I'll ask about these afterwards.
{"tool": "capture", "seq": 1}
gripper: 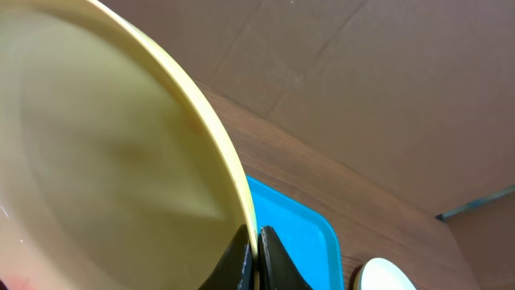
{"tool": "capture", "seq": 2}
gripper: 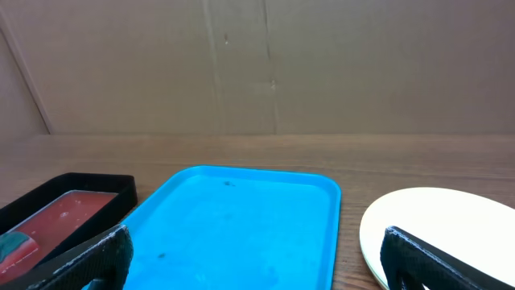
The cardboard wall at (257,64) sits 23.4 inches from the camera.
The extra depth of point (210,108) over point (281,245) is 14.1 inches.
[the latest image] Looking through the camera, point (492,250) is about 10.7 inches away.
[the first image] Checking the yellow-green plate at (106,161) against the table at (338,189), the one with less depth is the yellow-green plate.
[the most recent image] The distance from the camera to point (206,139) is 26.8 inches.
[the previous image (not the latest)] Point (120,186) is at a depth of 4.2 inches.
